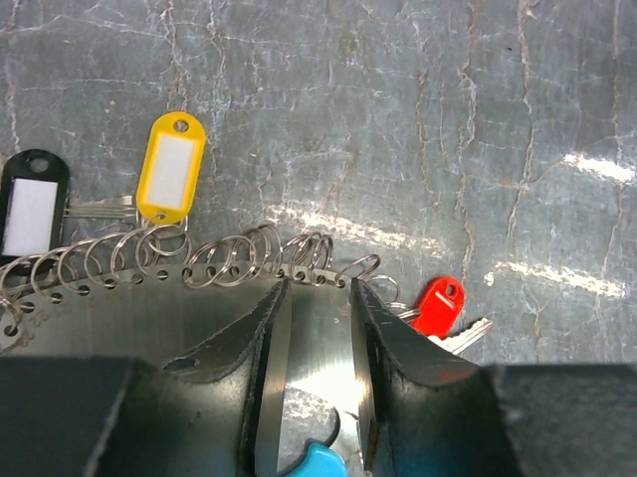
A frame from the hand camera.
> If you kept only the pixel columns with index above width / 2, would the red-headed key located at 441,303 still be visible?
(1) no (2) yes
(2) yes
> Split the photo with one vertical cut so the yellow tagged key located at 166,186 and the red-headed key located at 441,303 land in different parts: is the yellow tagged key located at 166,186 in the left or right part?
(1) left (2) right
(1) left
